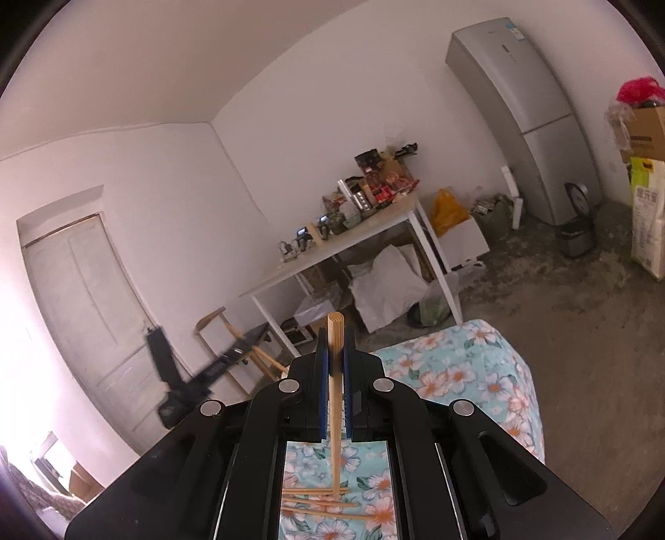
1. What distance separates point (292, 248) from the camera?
The estimated depth of point (292, 248) from the camera is 205.0 cm.
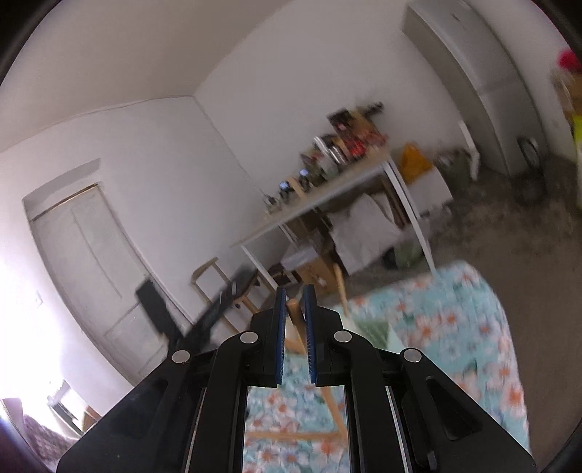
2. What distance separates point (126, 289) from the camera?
The estimated depth of point (126, 289) from the camera is 143.1 cm.
